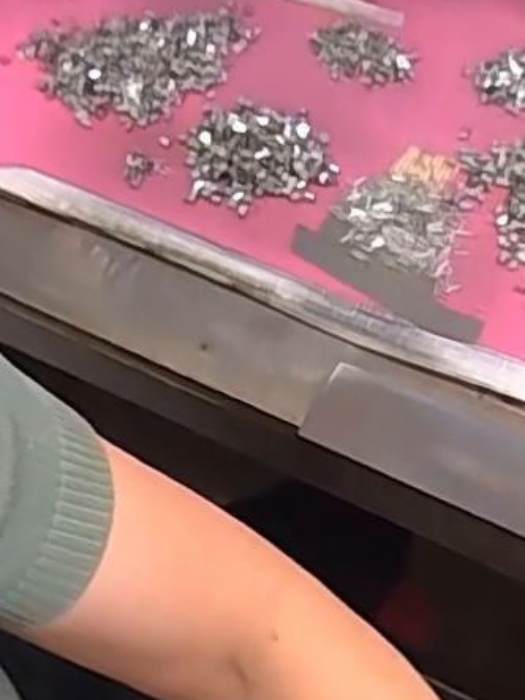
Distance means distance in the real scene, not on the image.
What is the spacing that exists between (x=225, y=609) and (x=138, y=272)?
26.5 cm

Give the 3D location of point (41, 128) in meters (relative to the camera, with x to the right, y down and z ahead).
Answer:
(-0.135, -0.135, 0.621)

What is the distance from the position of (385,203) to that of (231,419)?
15.2 centimetres

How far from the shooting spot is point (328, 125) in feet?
1.948

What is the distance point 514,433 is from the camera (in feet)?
1.576

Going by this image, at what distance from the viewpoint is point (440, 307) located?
517mm

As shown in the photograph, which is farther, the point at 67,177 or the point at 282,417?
the point at 67,177

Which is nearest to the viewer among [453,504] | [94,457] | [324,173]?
[94,457]

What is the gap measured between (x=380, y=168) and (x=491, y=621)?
1.503 feet

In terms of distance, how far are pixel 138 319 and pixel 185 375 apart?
0.152ft

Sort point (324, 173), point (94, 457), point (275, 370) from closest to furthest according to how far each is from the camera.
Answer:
point (94, 457), point (275, 370), point (324, 173)

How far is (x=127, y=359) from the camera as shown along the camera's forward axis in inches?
21.35

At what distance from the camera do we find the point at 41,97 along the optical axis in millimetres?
632

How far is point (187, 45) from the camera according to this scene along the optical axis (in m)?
0.632

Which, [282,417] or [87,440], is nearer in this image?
[87,440]

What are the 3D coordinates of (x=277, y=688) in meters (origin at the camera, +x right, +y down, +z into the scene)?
(0.005, 0.127, 0.351)

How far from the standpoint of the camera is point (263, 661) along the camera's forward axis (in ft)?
1.164

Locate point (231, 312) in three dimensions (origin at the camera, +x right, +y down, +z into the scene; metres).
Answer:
(-0.017, -0.020, 0.540)

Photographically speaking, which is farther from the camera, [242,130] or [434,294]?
[242,130]

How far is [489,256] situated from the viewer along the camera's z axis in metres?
0.529

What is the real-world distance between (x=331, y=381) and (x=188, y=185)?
0.156 metres

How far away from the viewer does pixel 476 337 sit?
1.647 ft

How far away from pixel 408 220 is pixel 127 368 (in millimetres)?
179
